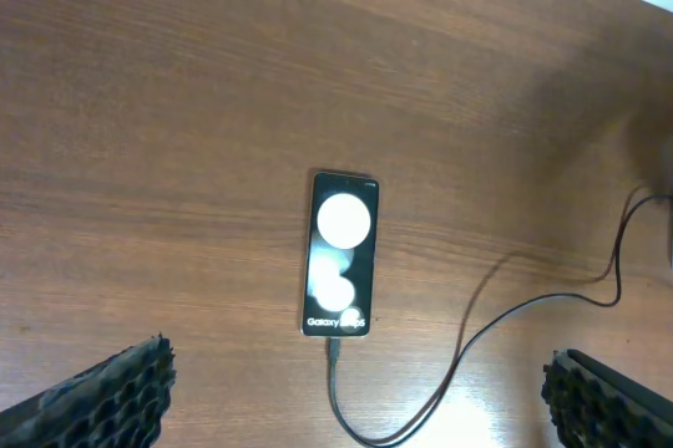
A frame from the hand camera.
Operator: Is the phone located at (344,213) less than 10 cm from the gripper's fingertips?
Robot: No
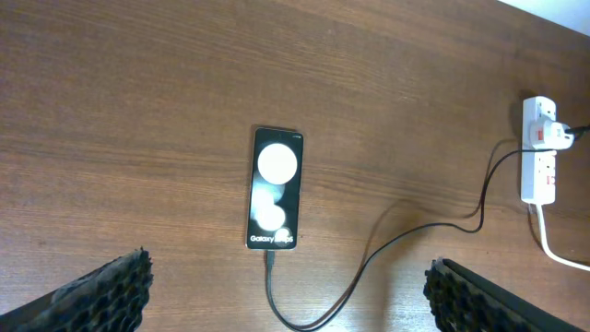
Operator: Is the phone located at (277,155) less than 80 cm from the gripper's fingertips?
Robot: Yes
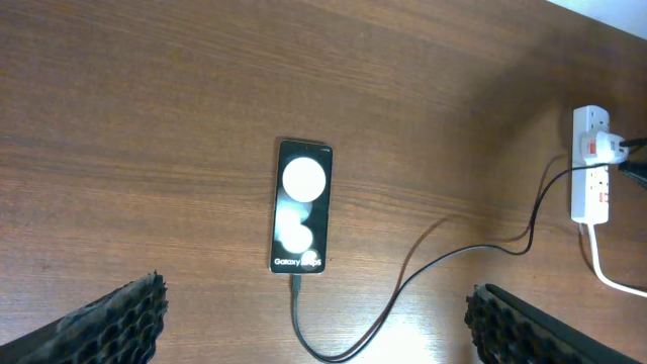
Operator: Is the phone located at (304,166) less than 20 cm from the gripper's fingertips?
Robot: No
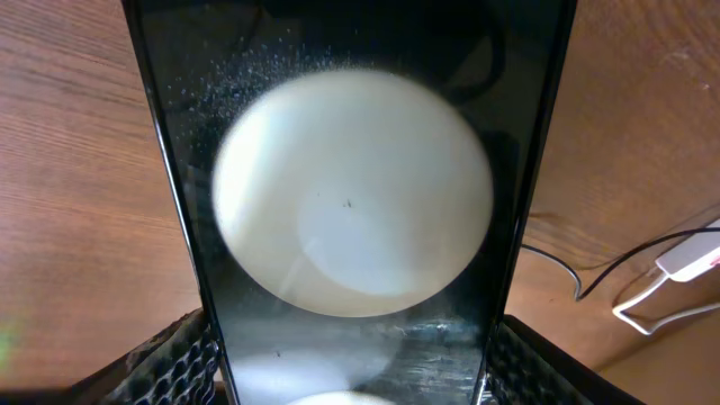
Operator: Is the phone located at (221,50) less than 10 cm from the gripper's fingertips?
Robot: Yes
